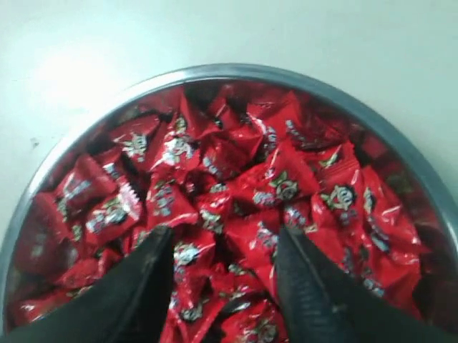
Prompt: Euclidean distance, fingertips → the bowl at (236, 71)?
a. 1.8 in
b. 2.6 in
c. 3.7 in
d. 1.2 in
Response: c.

Prompt: Euclidean distance, fingertips → the candies at (275, 183)?
a. 2.3 in
b. 4.8 in
Response: a.

